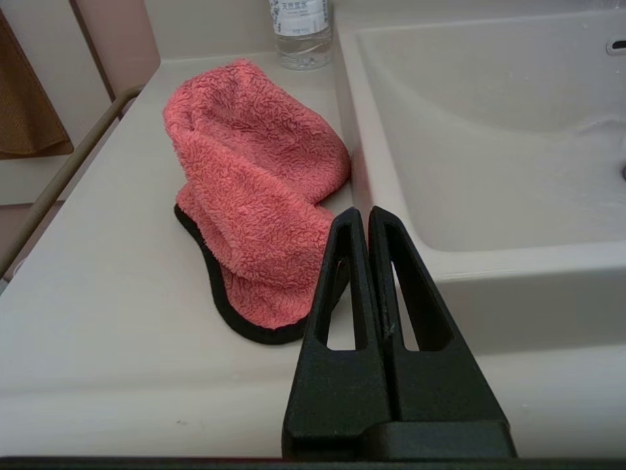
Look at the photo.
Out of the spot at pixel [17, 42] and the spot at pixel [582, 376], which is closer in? The spot at pixel [582, 376].
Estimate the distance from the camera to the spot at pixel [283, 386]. About 193 millimeters.
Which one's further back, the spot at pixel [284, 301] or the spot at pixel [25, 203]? The spot at pixel [25, 203].
